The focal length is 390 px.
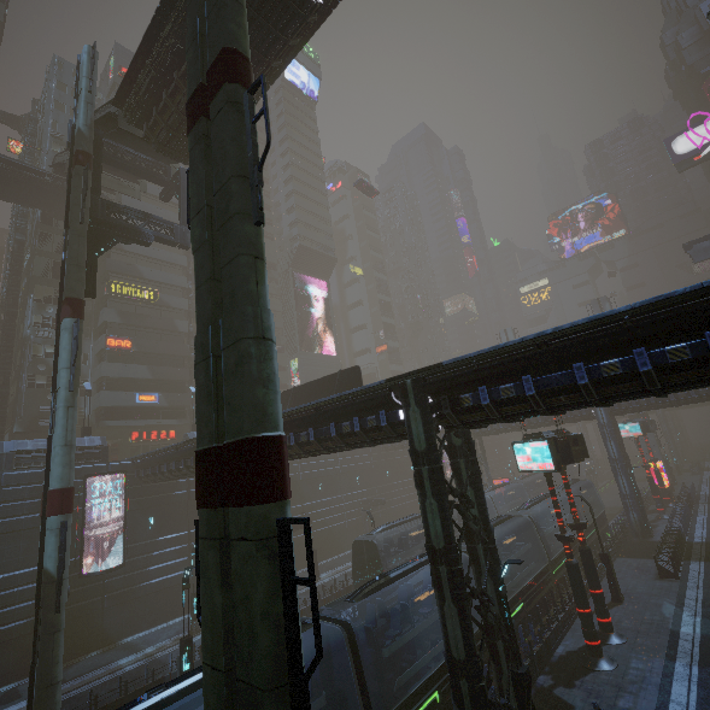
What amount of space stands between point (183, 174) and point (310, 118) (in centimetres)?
6119

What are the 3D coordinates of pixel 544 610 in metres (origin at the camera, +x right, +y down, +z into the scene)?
(10.52, 14.18, 21.71)

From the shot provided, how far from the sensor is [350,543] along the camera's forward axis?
4420 centimetres

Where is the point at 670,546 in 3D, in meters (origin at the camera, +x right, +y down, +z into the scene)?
(22.42, 13.58, 27.68)

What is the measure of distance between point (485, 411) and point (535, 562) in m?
17.5

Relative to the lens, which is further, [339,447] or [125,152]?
[125,152]

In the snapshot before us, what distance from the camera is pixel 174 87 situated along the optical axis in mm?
18966

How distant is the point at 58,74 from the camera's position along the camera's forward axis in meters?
45.5

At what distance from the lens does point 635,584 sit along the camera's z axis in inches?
939

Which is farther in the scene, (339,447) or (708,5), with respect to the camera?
(708,5)

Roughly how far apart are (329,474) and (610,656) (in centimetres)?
3098

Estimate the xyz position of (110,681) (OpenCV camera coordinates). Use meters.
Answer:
(-13.29, 17.72, 21.26)

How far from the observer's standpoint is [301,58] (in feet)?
248

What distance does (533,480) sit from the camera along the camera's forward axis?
155ft

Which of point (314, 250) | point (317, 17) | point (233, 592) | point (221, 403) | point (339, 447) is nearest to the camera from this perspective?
point (233, 592)

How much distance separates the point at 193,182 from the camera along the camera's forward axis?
9.30 metres

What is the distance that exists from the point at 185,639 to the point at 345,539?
26.9 m

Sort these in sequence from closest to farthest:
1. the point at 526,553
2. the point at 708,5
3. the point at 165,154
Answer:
the point at 165,154
the point at 526,553
the point at 708,5

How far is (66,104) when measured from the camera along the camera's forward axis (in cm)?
4523

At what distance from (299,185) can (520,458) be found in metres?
63.7

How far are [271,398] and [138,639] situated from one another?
30.2 m

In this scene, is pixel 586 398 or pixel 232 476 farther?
pixel 586 398

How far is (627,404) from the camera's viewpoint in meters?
33.9
